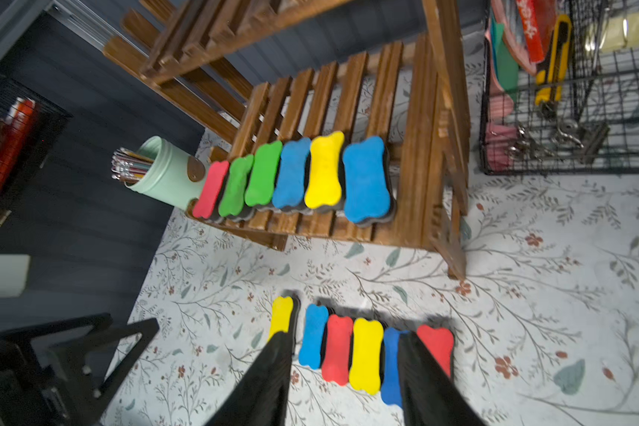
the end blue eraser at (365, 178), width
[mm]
About 37 mm.
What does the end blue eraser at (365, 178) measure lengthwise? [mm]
About 71 mm.
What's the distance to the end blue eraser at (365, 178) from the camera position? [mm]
About 208 mm.
